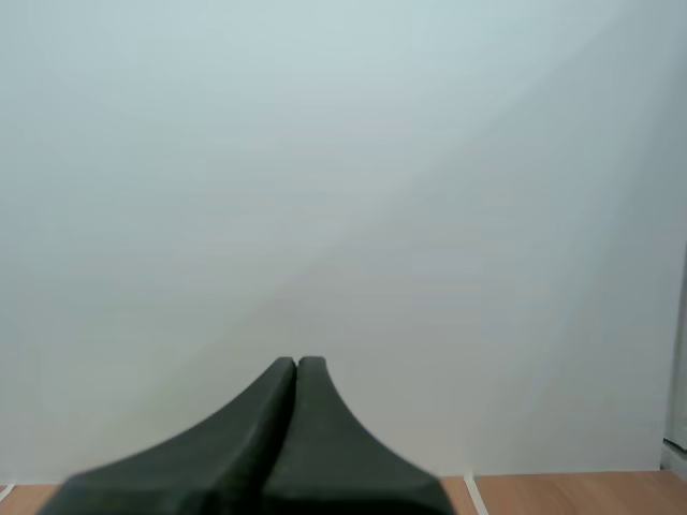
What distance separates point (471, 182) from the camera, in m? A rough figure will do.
0.48 meters
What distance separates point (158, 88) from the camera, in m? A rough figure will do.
0.46 meters
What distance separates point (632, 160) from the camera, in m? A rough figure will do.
0.48 meters
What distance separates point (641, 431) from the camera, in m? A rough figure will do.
0.54 meters
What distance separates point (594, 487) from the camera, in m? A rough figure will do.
0.52 meters
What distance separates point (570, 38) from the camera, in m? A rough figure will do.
0.45 meters
